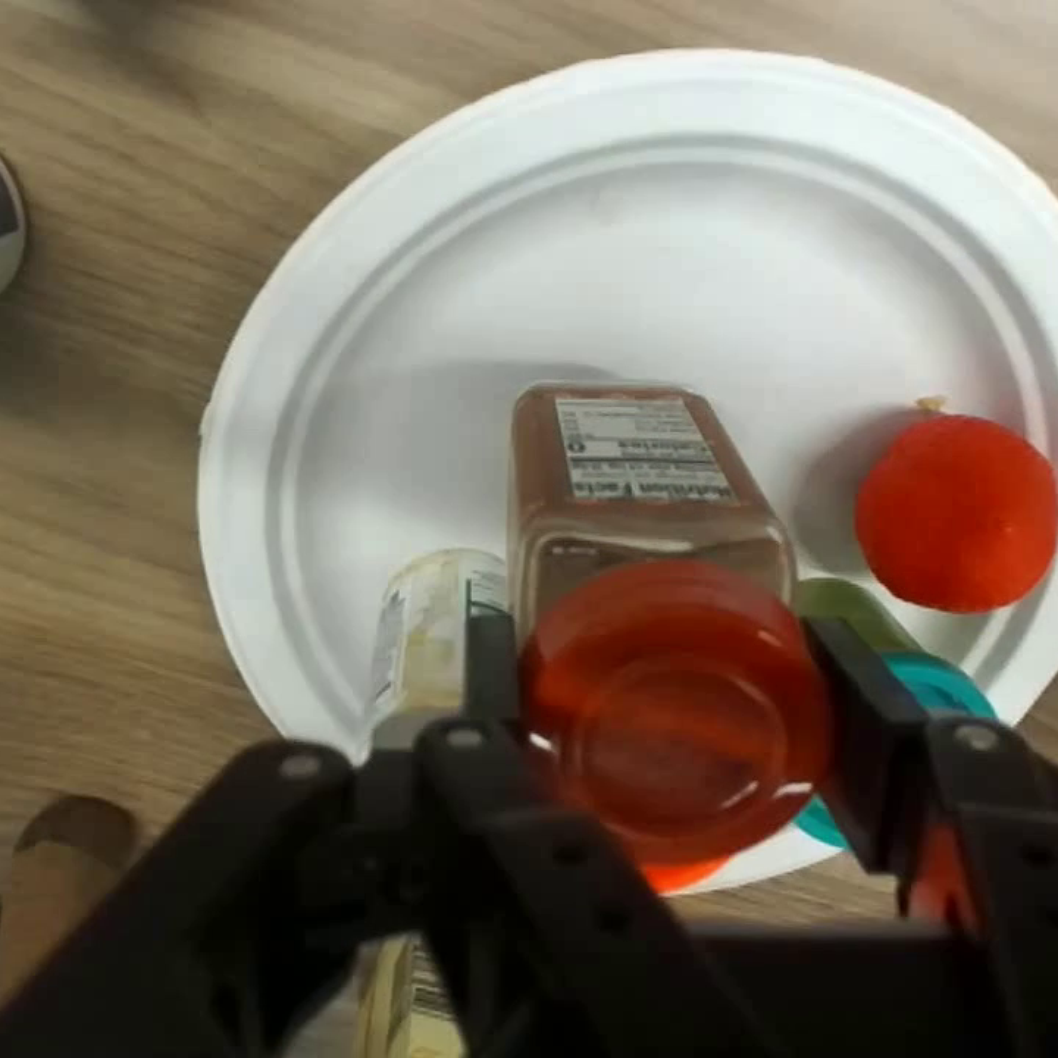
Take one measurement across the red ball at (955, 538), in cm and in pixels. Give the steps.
Actual size ~ 4.4 cm
Edges: (951, 610), (964, 416)
Size in the image = sqrt((964 - 951)**2 + (610 - 416)**2) = 194 px
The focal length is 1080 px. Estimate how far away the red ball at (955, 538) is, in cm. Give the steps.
Distance = focal length * actual size / size in the image = 1080 * 4.4 / 194 = 24.5 cm
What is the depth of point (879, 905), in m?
0.329
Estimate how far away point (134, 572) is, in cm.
28.6
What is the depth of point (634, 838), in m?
0.149
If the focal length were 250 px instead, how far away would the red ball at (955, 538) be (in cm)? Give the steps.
Distance = focal length * actual size / size in the image = 250 * 4.4 / 194 = 5.7 cm
